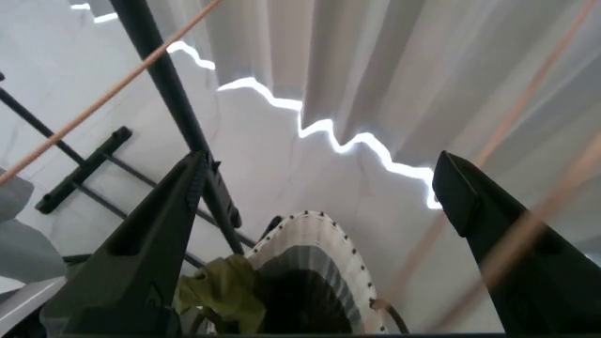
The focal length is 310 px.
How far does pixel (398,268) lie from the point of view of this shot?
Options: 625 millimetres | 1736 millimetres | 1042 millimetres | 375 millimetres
1042 millimetres
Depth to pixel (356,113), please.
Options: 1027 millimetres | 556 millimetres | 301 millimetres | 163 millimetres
1027 millimetres
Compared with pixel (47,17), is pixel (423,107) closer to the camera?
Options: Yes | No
Yes
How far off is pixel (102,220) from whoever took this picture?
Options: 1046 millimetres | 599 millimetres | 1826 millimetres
1046 millimetres
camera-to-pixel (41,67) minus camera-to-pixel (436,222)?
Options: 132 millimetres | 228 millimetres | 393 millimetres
228 millimetres
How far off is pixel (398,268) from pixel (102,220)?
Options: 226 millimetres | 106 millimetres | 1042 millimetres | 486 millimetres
1042 millimetres
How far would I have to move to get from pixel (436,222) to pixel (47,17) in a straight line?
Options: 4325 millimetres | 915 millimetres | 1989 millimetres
1989 millimetres
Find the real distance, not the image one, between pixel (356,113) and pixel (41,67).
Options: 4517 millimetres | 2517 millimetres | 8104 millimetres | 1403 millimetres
1403 millimetres
